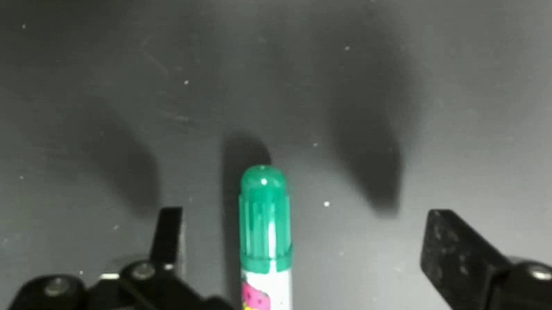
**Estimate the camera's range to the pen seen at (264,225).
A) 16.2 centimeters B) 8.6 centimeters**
A) 16.2 centimeters

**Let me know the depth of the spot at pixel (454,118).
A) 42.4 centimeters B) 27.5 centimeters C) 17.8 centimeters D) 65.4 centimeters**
C) 17.8 centimeters

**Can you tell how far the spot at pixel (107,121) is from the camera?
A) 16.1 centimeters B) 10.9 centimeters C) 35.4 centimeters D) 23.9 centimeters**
A) 16.1 centimeters

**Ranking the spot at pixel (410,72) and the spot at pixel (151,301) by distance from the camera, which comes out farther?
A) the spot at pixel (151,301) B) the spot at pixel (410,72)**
B) the spot at pixel (410,72)

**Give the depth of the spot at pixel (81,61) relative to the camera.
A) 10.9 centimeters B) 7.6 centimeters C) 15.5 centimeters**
C) 15.5 centimeters

